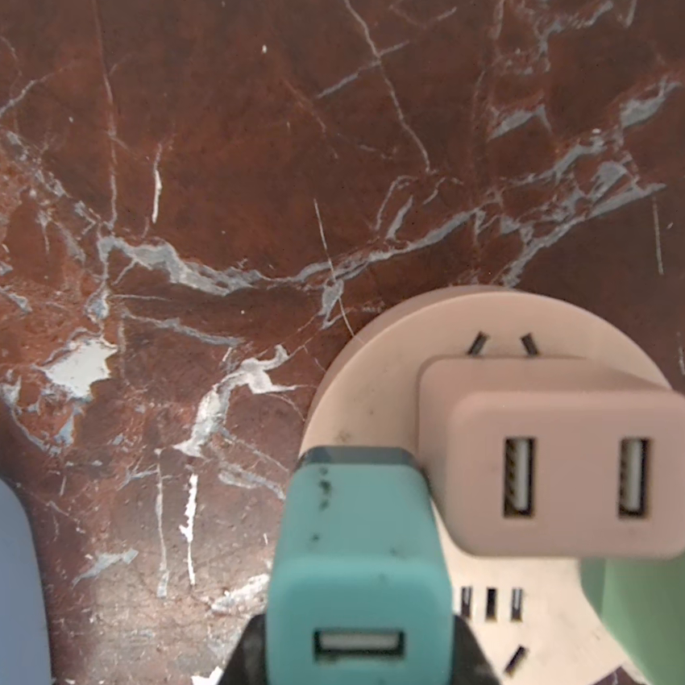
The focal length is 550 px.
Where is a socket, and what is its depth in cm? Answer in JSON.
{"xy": [550, 649], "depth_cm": 13.5}
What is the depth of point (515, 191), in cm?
15.5
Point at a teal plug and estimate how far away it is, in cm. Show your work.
Position in the image: (362, 624)
Opposite edges: (265, 627), (453, 627)
Apparent size = 453 - 265 = 188 px
Physical size ~ 2.6 cm
Depth = focal length * physical size / apparent size = 550 * 2.6 / 188 = 7.6 cm
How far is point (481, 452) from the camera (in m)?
0.09
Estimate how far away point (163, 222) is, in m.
0.16
